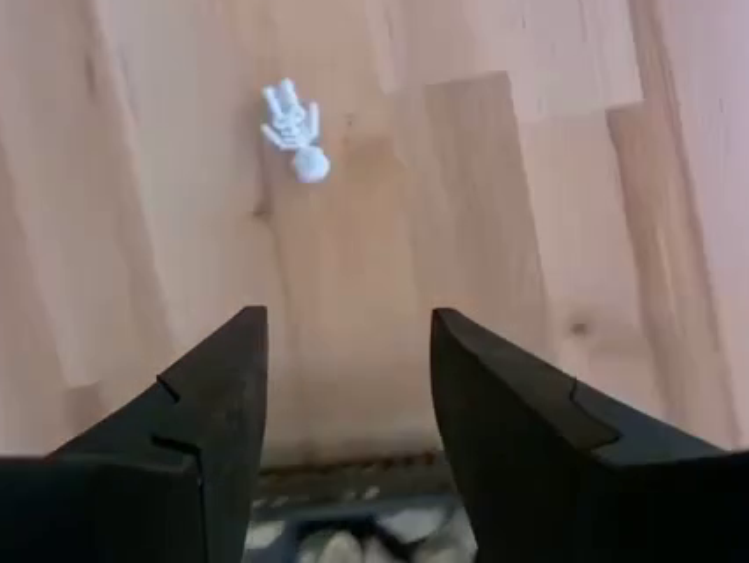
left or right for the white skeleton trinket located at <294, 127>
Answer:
left
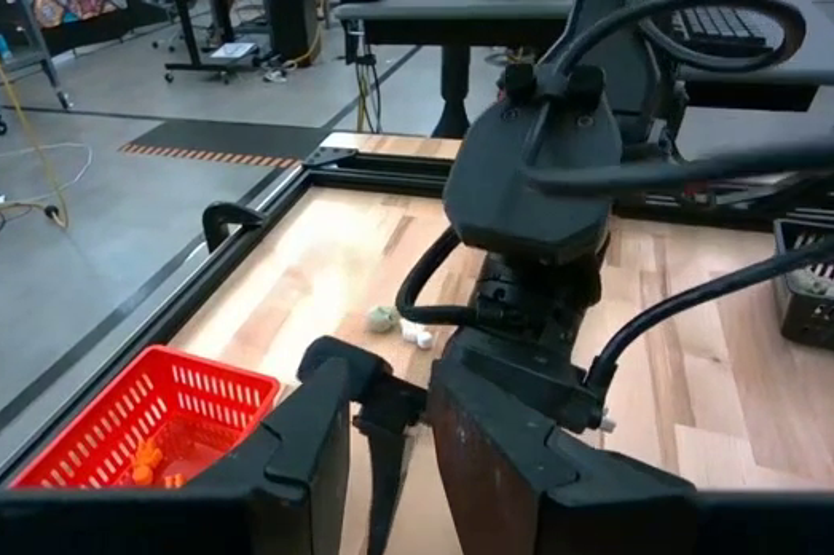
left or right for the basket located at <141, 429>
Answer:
left
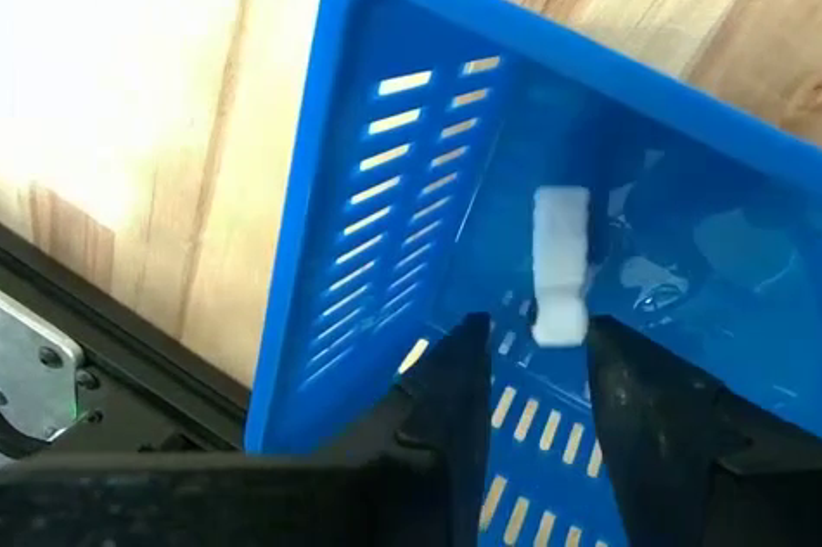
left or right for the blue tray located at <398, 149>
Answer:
left
